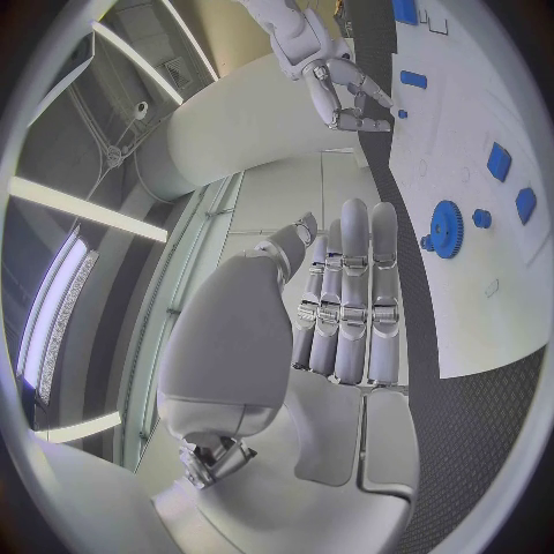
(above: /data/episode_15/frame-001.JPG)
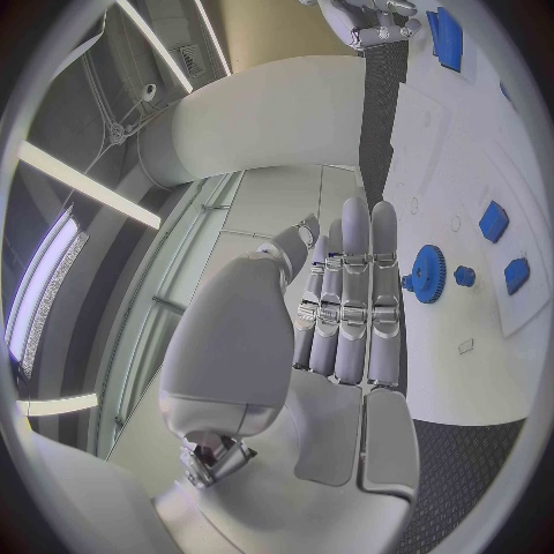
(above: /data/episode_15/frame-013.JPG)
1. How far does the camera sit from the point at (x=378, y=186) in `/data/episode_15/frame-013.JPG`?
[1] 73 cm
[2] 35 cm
[2]
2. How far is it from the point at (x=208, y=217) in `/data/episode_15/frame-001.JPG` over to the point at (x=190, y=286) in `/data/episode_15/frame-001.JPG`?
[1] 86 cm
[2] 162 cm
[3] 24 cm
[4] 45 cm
[1]
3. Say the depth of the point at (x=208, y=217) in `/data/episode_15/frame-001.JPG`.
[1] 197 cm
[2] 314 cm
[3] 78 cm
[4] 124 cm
[1]
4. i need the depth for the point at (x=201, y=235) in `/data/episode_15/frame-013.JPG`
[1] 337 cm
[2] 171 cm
[2]
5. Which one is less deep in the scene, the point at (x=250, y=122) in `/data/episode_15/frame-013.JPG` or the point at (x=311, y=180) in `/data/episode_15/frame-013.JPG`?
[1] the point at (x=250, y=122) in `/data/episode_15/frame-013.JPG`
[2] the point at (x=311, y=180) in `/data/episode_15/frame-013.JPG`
[1]
